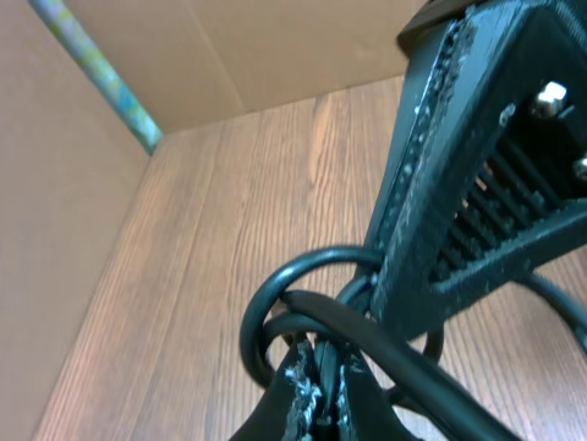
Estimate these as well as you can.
i need the depth for the spot at (11,93)
Use millimetres. Just the number.
Answer:
626
Given 40 millimeters, is the spot at (586,114) nearer the camera than that?
Answer:
No.
Of the spot at (294,153) and the spot at (417,110), which one is farther from the camera?
Answer:
spot at (294,153)
How far away does the spot at (517,366) sit from the point where this was shot? Use millimetres. Just the number.
Answer:
395
Tell me the distance from the camera to the spot at (585,417). Use millimetres. Just the number.
Answer:
348
What's the straight distance from the spot at (417,110) over to the spot at (586,114)? Use millimetres. Just the number.
Answer:
37
What is the distance between the spot at (177,298) and the spot at (294,153), measured point to point? Use millimetres. Just the number.
Answer:
322
How far from the spot at (517,366) is the spot at (11,93)? Use millimetres. Just the number.
Answer:
769
